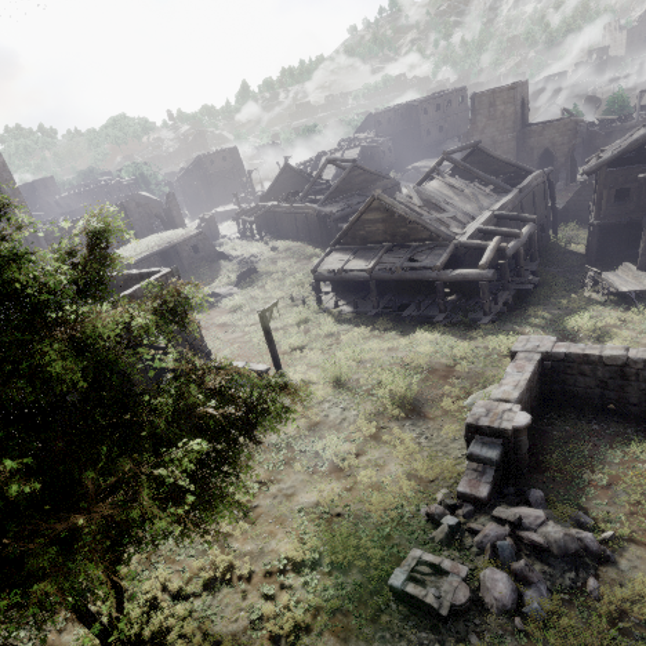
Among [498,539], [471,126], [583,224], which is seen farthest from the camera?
[471,126]

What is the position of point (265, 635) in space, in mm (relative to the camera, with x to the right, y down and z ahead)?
(-1315, 7131, 9303)

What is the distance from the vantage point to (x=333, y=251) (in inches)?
1215

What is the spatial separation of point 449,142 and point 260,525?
66313 millimetres

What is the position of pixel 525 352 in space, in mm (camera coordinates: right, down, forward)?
(7227, 1160, 16452)

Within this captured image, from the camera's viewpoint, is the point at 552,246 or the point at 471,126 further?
the point at 471,126

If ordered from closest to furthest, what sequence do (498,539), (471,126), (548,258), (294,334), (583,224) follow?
1. (498,539)
2. (294,334)
3. (548,258)
4. (583,224)
5. (471,126)

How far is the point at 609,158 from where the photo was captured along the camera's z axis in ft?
92.1

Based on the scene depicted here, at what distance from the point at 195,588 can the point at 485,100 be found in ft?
185

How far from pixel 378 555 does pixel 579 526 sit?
5.22 meters

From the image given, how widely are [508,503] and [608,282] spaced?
17628mm

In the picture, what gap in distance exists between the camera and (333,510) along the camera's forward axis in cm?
1293

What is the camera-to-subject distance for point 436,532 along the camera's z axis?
38.1ft

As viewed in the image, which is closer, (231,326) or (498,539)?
(498,539)

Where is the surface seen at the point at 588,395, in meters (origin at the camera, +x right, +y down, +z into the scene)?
(9.33, 2.65, 16.11)

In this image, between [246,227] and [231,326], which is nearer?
[231,326]

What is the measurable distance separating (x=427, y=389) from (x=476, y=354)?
148 inches

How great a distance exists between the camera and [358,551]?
37.4 ft

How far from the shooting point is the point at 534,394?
52.4 ft

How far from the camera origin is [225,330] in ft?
95.0

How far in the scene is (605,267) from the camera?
101ft

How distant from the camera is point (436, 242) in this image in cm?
2636

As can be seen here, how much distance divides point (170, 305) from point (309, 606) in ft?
25.2
